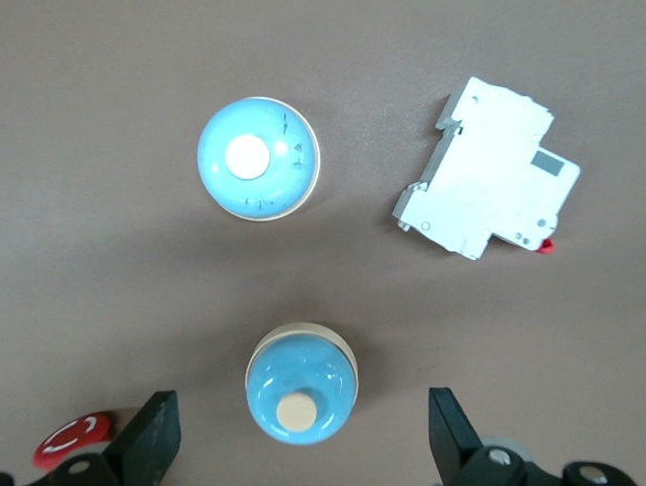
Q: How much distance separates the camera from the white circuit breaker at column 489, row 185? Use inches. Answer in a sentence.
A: That's 7.7in.
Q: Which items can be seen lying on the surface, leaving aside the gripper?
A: Two blue domed bells, a white circuit breaker, a red round object and a pale rounded object.
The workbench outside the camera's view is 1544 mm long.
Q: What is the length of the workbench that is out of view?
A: The workbench is 1544 mm long.
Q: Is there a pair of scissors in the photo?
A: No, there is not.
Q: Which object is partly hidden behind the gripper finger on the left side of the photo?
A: A round red object with a white curved marking is partly hidden behind the left gripper finger.
